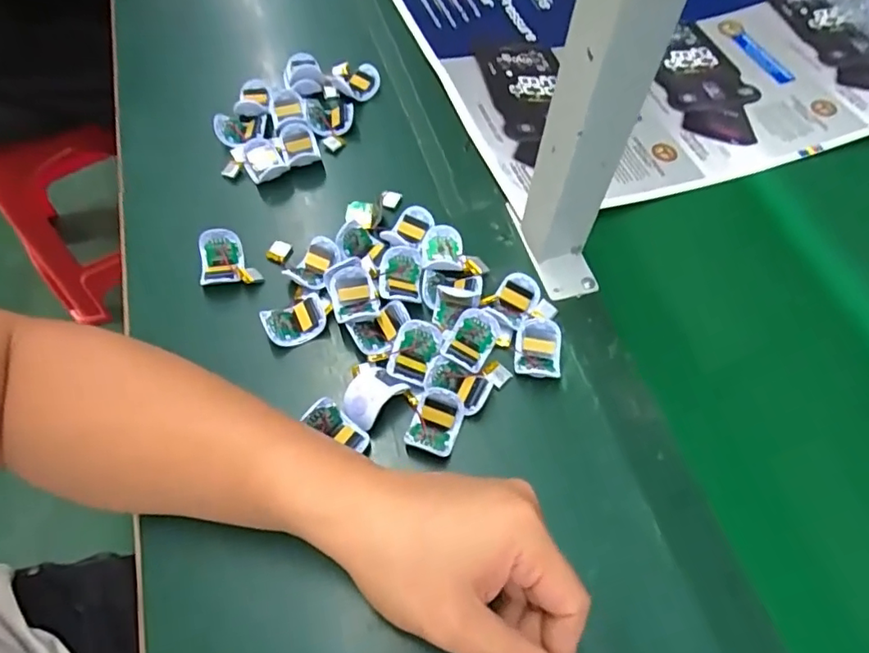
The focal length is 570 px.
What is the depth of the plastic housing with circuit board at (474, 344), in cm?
38.9
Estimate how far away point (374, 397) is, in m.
0.361
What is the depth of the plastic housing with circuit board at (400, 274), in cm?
41.4
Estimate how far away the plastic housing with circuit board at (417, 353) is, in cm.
38.1
